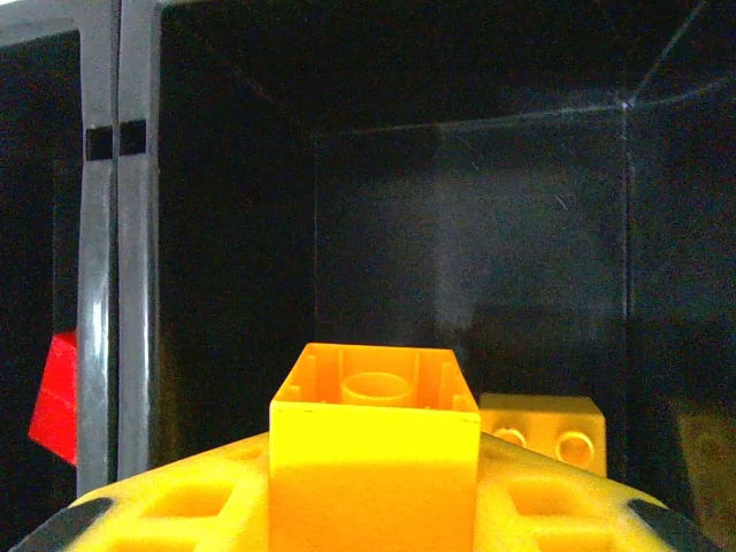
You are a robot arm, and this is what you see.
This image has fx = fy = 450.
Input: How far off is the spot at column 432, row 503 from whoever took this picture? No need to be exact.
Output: 7 cm.
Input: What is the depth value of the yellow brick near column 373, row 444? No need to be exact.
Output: 7 cm.
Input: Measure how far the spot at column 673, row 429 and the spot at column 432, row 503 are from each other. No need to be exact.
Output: 7 cm.
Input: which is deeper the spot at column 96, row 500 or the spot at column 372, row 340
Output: The spot at column 372, row 340.
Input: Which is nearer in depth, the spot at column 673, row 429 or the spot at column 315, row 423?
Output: The spot at column 315, row 423.
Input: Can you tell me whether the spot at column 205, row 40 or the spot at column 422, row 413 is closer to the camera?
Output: The spot at column 422, row 413.
